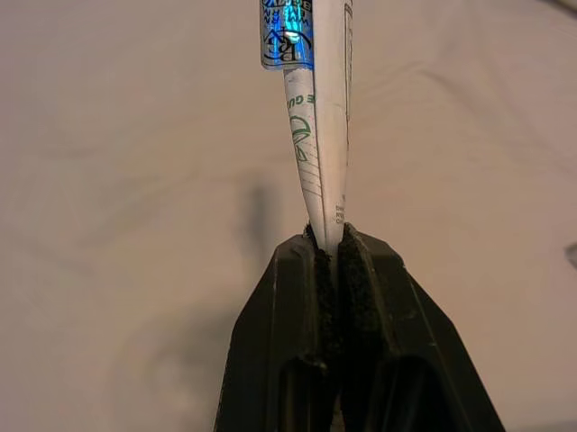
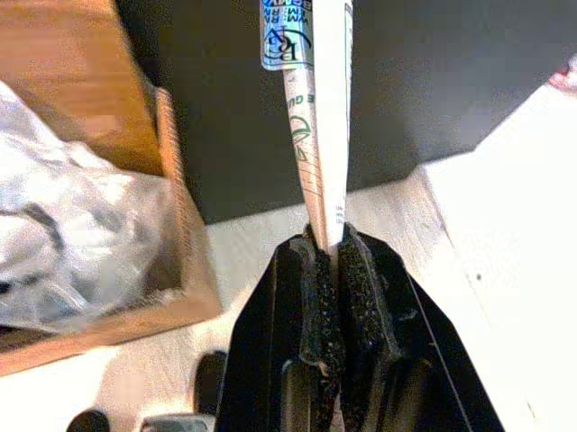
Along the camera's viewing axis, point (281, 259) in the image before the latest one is 3.0 inches out.
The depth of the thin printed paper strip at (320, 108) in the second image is 3.3 inches.
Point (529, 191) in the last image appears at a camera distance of 30.9 inches.
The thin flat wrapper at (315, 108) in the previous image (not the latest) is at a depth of 3.7 inches.
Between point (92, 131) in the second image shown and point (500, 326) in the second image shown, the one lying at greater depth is point (500, 326) in the second image shown.
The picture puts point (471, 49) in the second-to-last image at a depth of 15.6 inches.
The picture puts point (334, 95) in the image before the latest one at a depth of 3.8 inches.
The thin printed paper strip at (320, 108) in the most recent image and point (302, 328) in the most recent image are 1.9 inches apart.
